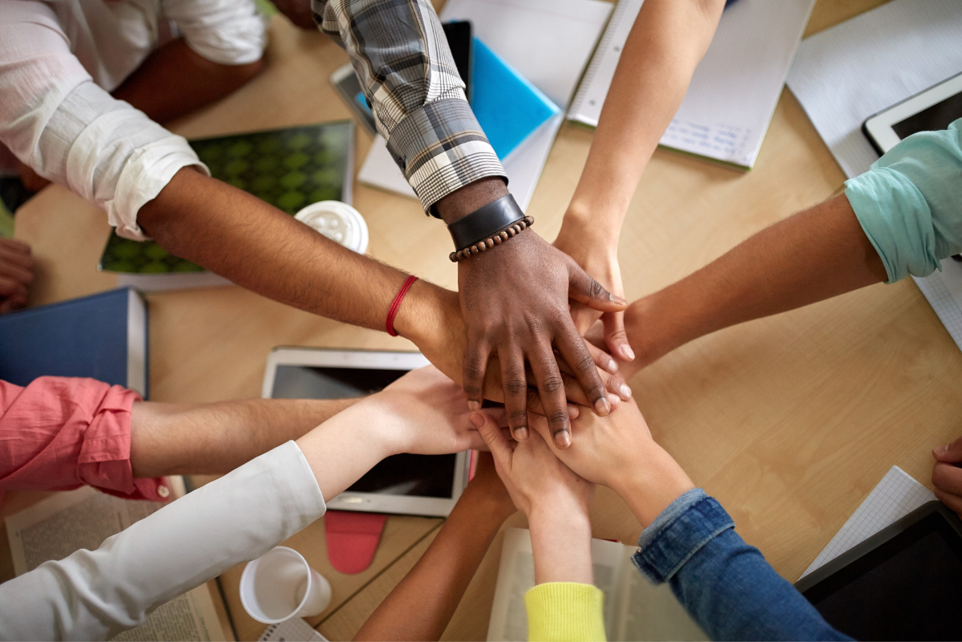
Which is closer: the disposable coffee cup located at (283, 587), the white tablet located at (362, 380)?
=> disposable coffee cup
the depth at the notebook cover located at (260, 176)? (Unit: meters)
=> 0.742
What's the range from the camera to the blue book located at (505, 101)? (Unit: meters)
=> 0.700
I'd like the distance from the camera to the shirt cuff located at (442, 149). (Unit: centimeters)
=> 57.3
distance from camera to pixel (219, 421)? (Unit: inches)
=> 24.6
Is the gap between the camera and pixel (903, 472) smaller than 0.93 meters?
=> Yes.
